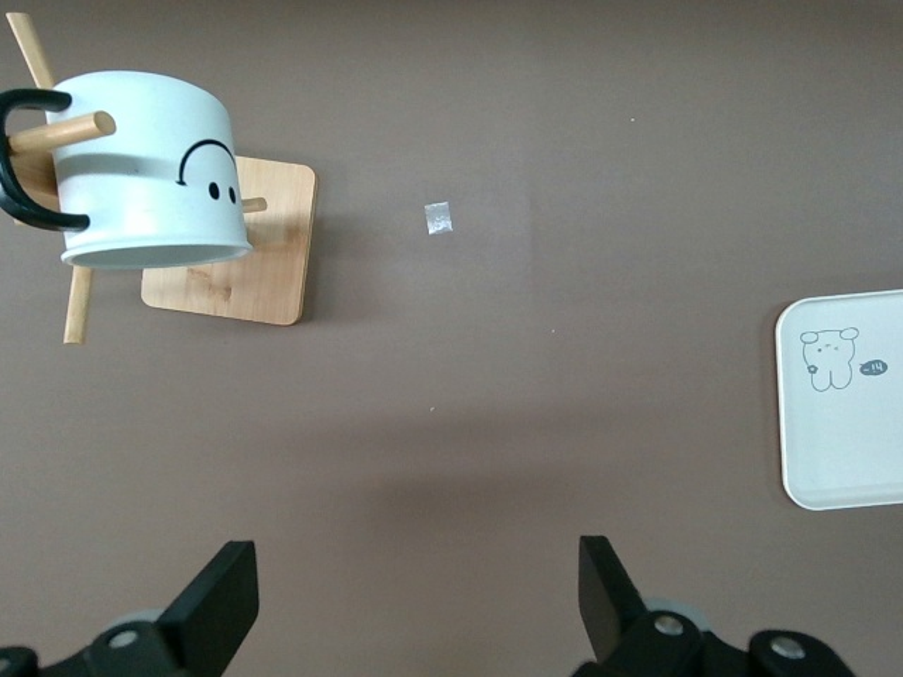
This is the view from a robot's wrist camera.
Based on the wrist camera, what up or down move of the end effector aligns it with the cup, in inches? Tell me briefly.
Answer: Looks like 5.0 inches up.
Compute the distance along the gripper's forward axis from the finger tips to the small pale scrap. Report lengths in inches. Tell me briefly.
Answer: Roughly 15.7 inches.
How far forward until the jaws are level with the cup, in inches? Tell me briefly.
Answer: Something like 4.5 inches.
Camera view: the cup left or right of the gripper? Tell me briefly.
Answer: Left, that's it.
